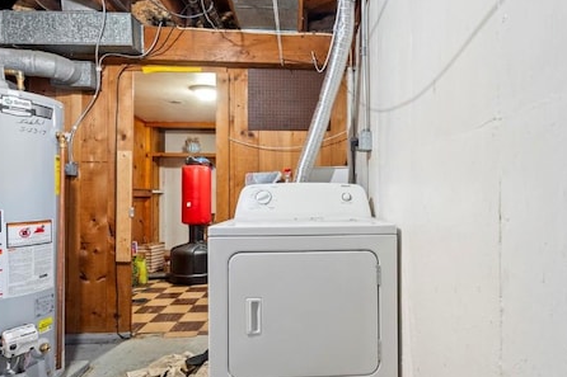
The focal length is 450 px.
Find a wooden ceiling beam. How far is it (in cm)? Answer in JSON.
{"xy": [234, 47], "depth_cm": 233.6}
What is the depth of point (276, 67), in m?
2.425
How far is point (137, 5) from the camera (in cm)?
232.6
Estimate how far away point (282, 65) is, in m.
2.388
